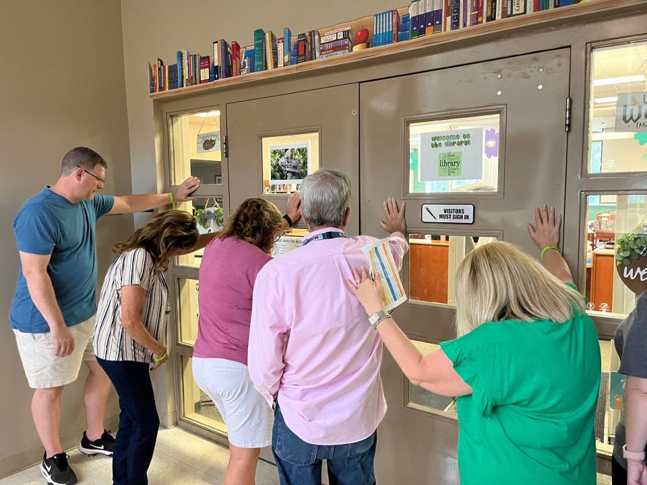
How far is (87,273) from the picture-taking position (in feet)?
9.08

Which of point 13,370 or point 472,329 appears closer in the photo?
point 472,329

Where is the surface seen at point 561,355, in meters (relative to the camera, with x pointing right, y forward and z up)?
(0.61, 1.17, -0.29)

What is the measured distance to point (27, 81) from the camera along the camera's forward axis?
2812mm

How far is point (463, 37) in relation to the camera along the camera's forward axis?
1868 mm

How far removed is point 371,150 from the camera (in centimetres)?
224

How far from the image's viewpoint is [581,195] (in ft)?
5.71

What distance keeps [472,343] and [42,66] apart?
10.00 feet

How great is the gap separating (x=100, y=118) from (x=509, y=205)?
2738mm

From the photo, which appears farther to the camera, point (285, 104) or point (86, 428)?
point (86, 428)

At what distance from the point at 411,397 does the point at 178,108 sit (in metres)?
2.27

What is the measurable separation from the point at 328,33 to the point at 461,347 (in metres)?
1.68

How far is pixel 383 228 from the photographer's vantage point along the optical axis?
7.30 feet

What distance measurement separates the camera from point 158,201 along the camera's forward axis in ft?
9.84

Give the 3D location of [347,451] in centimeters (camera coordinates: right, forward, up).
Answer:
(8, 162, -74)

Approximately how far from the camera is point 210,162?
2.95 m

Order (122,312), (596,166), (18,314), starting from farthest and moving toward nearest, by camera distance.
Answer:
(18,314)
(122,312)
(596,166)

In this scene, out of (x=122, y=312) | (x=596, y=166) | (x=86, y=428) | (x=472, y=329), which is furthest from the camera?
(x=86, y=428)

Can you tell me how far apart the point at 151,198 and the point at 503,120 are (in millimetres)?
2177

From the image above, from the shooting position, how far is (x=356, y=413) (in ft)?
5.21

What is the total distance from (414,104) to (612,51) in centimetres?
77

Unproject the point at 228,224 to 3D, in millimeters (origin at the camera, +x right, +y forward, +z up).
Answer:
(-415, 2020, 78)

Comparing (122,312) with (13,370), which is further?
(13,370)
